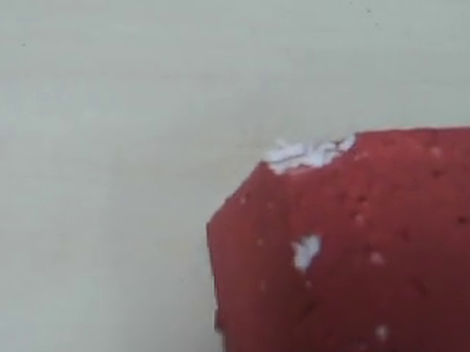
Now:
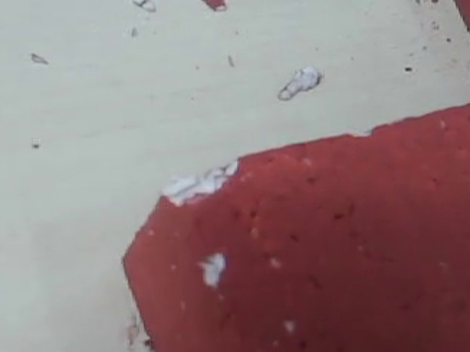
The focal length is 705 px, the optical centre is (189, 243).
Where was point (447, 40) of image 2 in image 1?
out of view
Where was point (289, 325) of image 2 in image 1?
moved
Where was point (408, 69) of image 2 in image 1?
out of view
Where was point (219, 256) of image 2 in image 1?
moved
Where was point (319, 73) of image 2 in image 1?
out of view
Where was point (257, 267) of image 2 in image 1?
moved
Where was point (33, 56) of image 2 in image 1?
out of view
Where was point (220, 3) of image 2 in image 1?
out of view
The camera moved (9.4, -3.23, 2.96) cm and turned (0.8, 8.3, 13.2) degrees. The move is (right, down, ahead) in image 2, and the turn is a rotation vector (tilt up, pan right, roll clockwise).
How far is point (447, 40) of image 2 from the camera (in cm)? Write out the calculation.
Same point in image 1: out of view, so can't triangulate
Depth by eye ≈ 22.1 cm
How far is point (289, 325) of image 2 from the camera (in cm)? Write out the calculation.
Same point in image 1: it moved, so can't triangulate
Depth by eye ≈ 11.3 cm
